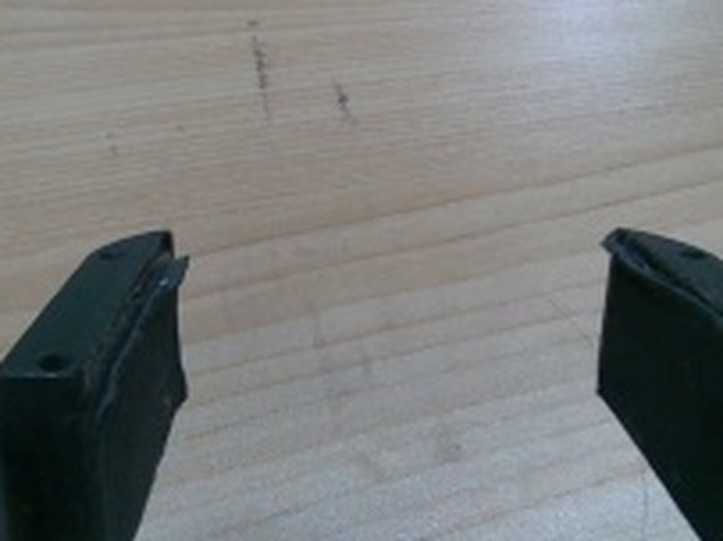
Out of the spot at pixel (x=397, y=361) and the spot at pixel (x=414, y=129), the one further from the camera is the spot at pixel (x=414, y=129).
Weighing the spot at pixel (x=19, y=87) against the spot at pixel (x=279, y=535) for camera distance, the nearer is the spot at pixel (x=279, y=535).
The scene depth at the spot at pixel (x=144, y=165) is 19.9 cm.
In the depth comparison of the spot at pixel (x=23, y=457) and the spot at pixel (x=667, y=204), the closer one is the spot at pixel (x=23, y=457).
